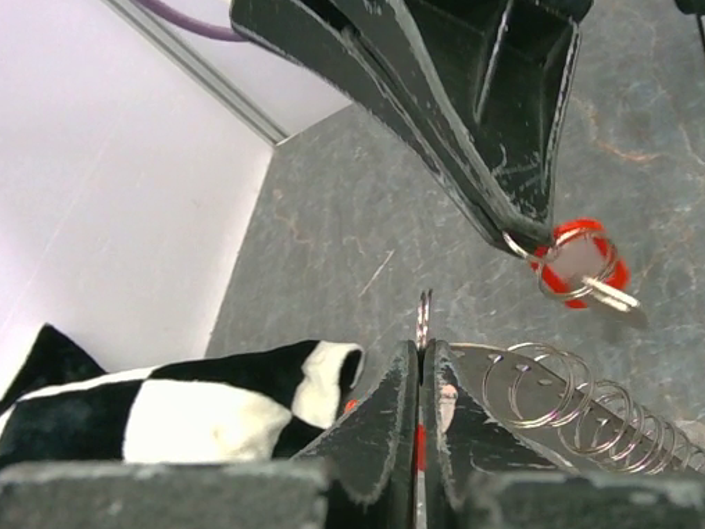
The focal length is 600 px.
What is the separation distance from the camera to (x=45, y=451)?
1.874 feet

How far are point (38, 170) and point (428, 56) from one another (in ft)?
2.585

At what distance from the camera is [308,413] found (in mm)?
620

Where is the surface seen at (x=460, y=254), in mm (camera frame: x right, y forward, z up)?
(117, 635, 10)

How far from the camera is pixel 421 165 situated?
771 millimetres

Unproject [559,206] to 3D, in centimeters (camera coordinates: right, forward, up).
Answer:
(20.6, 57.4, 5.8)

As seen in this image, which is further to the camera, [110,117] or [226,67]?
[226,67]

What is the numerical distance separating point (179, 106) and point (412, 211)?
1.606 ft

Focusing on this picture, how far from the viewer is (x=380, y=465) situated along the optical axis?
0.077m

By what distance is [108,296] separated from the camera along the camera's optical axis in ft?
2.763

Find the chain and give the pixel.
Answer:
[582,401]

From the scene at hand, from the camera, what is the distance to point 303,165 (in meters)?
0.990

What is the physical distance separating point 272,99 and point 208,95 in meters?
0.106

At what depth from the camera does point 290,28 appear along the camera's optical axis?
0.188 metres

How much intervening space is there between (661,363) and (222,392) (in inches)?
15.26

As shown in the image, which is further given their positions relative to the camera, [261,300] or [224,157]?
[224,157]

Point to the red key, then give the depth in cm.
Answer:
(576,261), 15.1 cm

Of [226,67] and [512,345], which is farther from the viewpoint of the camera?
[226,67]

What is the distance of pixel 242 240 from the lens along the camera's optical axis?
1.040 meters
